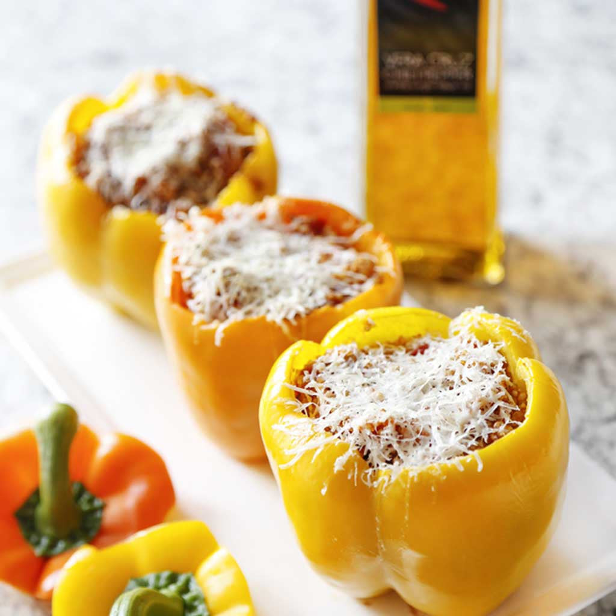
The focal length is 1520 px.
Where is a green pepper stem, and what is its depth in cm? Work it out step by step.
Position in the image: (56, 473)
Endpoints: (56, 404), (56, 537)
Size in the image = 537 - 404 = 133 px
True size ≈ 4.1 cm
Depth = focal length × true size / size in the image = 1520 × 4.1 / 133 = 46.9 cm
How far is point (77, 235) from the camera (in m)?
0.550
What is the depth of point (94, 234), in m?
0.548
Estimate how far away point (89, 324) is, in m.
0.575
